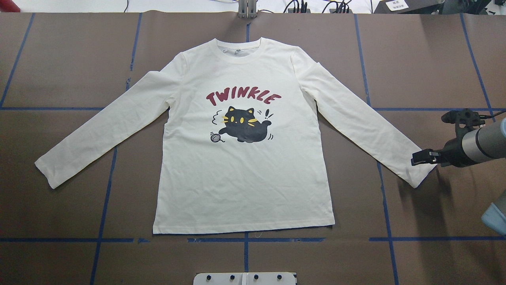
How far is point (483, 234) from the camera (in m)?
0.773
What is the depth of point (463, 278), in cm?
73.6
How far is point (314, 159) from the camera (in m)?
0.838
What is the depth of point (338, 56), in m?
0.978
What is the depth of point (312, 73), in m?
0.932
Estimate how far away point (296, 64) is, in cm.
96.1
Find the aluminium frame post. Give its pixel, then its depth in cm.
(247, 9), 99.0 cm
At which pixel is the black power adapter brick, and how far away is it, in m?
(424, 6), 1.123 m
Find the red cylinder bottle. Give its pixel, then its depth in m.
(6, 6), 1.109 m
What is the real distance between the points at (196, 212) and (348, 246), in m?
0.430
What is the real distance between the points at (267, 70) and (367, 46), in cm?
37.7
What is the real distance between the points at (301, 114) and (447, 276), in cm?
59.3
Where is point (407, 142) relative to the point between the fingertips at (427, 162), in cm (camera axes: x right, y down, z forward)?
-2.7, -6.0, 5.3
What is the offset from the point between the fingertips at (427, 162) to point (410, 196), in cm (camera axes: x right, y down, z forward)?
-4.7, 9.8, 0.1
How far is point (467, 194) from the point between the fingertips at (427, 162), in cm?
15.6
